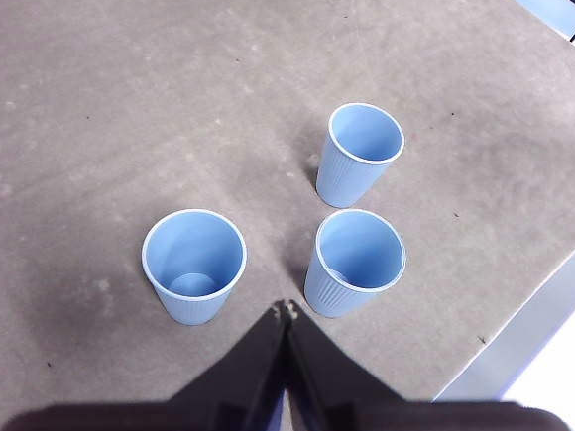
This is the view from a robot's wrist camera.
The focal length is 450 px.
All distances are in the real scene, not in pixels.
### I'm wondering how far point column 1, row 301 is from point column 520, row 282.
about 565 mm

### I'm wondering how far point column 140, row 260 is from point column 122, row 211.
about 63 mm

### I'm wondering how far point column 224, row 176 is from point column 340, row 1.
about 435 mm

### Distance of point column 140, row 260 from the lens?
about 471 mm

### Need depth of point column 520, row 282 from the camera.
about 548 mm

